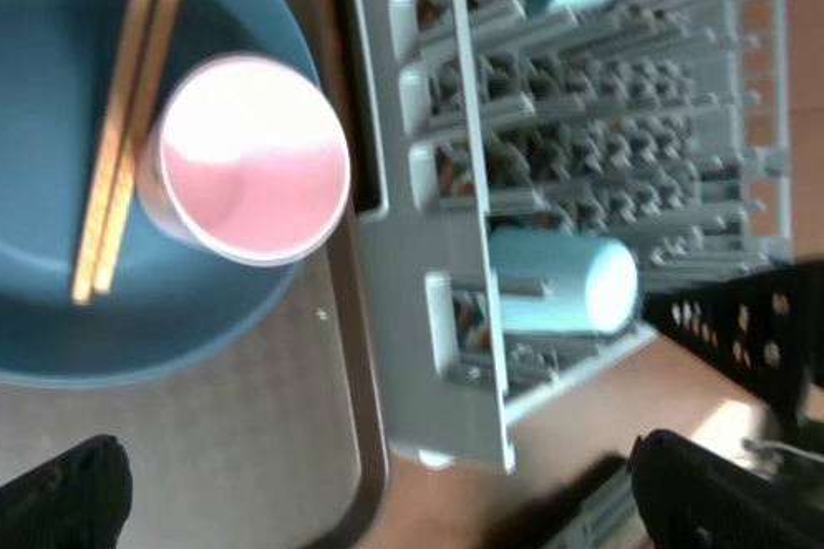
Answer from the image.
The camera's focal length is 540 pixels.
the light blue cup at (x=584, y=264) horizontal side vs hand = right
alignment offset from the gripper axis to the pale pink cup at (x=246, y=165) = left by 6.0 cm, then up by 0.7 cm
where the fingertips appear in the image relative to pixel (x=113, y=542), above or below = above
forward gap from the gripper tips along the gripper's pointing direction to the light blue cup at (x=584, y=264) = 22.1 cm
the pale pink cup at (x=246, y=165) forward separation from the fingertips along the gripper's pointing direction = 17.4 cm
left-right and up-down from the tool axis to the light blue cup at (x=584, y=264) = right by 12.5 cm, then down by 6.6 cm
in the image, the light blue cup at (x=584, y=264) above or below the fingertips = above
